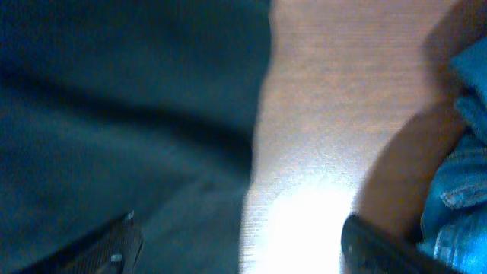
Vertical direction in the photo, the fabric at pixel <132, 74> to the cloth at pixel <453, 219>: down.
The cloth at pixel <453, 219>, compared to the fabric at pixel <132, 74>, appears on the right side in the image.
